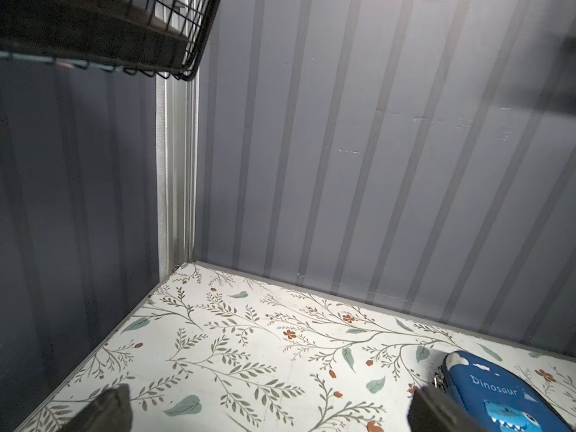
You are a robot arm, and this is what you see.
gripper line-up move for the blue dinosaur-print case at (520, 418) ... Right 8.6 inches and down 6.2 inches.
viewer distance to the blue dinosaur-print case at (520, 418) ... 10.0 inches.
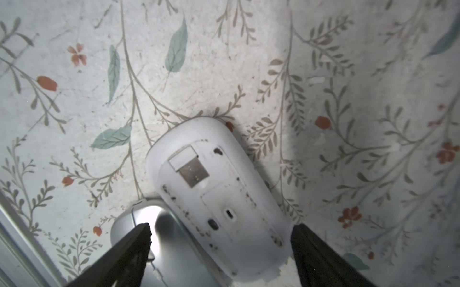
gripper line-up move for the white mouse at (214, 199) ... Left 0.2 inches and up 0.8 inches.
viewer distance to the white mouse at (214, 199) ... 3.6 inches.
